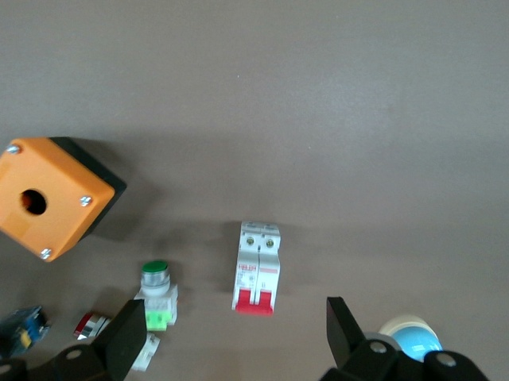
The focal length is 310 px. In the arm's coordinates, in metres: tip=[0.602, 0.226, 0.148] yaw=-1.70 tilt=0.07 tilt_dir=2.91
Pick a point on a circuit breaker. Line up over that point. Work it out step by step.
Circuit breaker: pixel (257, 267)
Spot straight below the gripper: (243, 235)
Error right in the picture: about 0.012 m
Error up in the picture: about -0.021 m
Picture right, in the arm's axes = (cos(yaw), sin(yaw)) = (cos(-1.70), sin(-1.70)) = (-0.129, -0.992)
Picture up, in the arm's axes = (-sin(yaw), cos(yaw)) = (0.992, -0.129)
Move = error right * picture right + error up * picture up = 0.012 * (-0.129, -0.992) + (-0.021) * (0.992, -0.129) = (-0.022, -0.009) m
Goal = tip + move = (0.602, 0.226) + (-0.022, -0.009) = (0.580, 0.217) m
Distance to move = sqrt((-0.022)^2 + (-0.009)^2) = 0.024 m
Lined up to begin with (within 0.02 m)? 0.024 >= 0.02, so no
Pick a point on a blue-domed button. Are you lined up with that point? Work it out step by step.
Blue-domed button: pixel (409, 337)
Spot straight below the gripper: (243, 235)
Error right in the picture: about 0.170 m
Error up in the picture: about -0.123 m
Picture right, in the arm's axes = (cos(yaw), sin(yaw)) = (cos(-1.70), sin(-1.70)) = (-0.129, -0.992)
Picture up, in the arm's axes = (-sin(yaw), cos(yaw)) = (0.992, -0.129)
Move = error right * picture right + error up * picture up = 0.170 * (-0.129, -0.992) + (-0.123) * (0.992, -0.129) = (-0.144, -0.153) m
Goal = tip + move = (0.602, 0.226) + (-0.144, -0.153) = (0.458, 0.073) m
Distance to move = sqrt((-0.144)^2 + (-0.153)^2) = 0.210 m
Lined up (within 0.02 m)? 0.210 >= 0.02, so no
